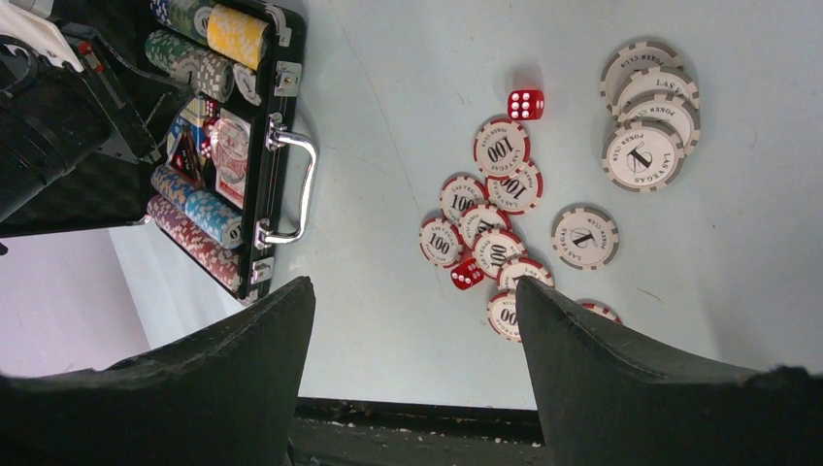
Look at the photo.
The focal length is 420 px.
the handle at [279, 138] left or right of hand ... Left.
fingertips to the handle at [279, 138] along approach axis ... 21.0 cm.
